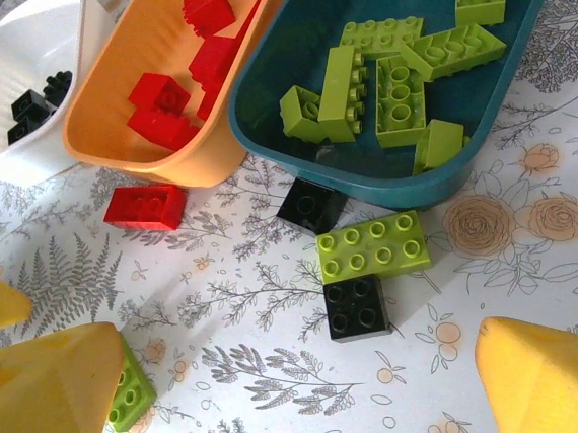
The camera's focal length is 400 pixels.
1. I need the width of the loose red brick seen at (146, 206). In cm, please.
Approximately 3.6 centimetres
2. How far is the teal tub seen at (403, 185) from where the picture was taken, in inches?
Approximately 7.6 inches
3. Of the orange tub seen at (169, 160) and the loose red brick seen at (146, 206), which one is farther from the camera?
The loose red brick
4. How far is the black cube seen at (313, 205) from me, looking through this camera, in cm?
Approximately 25.8 centimetres
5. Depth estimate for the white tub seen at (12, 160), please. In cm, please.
Approximately 36.6 centimetres
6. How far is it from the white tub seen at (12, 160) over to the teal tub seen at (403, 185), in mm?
Approximately 361 millimetres
